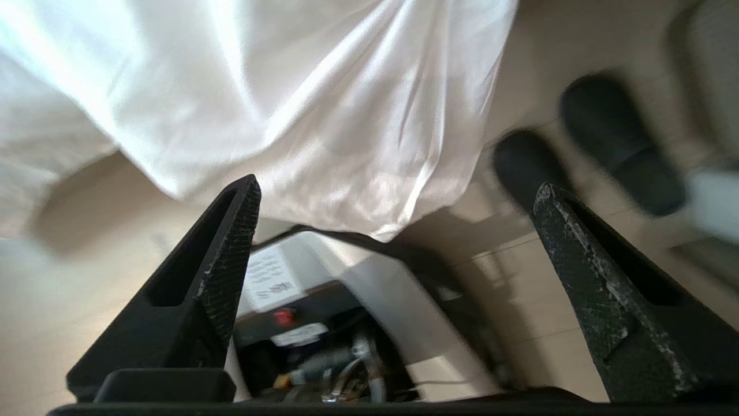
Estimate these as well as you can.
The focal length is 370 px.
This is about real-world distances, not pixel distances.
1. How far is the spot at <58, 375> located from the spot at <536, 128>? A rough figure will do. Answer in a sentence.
Measured point to point, the spot at <58, 375> and the spot at <536, 128> are 1769mm apart.
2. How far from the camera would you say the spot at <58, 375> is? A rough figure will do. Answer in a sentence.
From the lens, the spot at <58, 375> is about 1355mm away.
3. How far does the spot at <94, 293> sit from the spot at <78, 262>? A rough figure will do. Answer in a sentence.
The straight-line distance between the spot at <78, 262> and the spot at <94, 293> is 108mm.
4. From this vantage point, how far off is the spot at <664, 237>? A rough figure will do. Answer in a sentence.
The estimated depth of the spot at <664, 237> from the camera is 668mm.
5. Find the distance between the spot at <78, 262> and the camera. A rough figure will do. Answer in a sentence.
The photo places the spot at <78, 262> at a depth of 1128mm.
